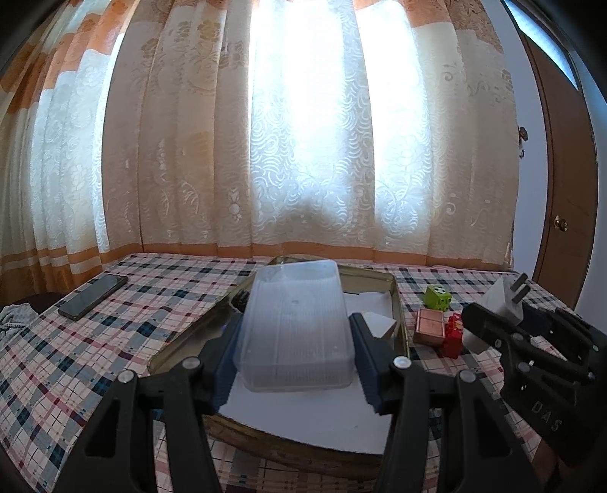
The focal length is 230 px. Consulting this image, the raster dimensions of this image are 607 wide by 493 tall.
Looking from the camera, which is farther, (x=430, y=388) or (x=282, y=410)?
(x=282, y=410)

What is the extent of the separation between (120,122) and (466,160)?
857 mm

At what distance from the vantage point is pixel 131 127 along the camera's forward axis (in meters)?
0.397

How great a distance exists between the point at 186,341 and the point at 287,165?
40.0 cm

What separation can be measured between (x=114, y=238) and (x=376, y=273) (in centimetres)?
64.4

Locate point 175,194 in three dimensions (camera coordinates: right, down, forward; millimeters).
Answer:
(-286, -153, 479)

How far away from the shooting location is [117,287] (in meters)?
0.338

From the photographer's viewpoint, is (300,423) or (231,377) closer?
(231,377)

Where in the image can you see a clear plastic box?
[295, 321]

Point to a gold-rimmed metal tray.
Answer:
[395, 299]

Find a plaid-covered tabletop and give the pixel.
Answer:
(76, 359)

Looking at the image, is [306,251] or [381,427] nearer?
[381,427]

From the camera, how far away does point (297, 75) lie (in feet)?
1.244

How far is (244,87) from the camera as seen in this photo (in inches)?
14.77

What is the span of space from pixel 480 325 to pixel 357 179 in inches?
15.66

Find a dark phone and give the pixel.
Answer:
[92, 296]

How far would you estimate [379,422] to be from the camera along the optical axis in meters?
0.146

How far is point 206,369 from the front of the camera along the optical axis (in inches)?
2.83

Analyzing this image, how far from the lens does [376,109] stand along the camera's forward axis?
392mm

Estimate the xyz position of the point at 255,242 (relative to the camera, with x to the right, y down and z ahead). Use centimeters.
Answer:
(-9.1, -3.8, 51.1)

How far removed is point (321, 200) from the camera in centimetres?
49.4
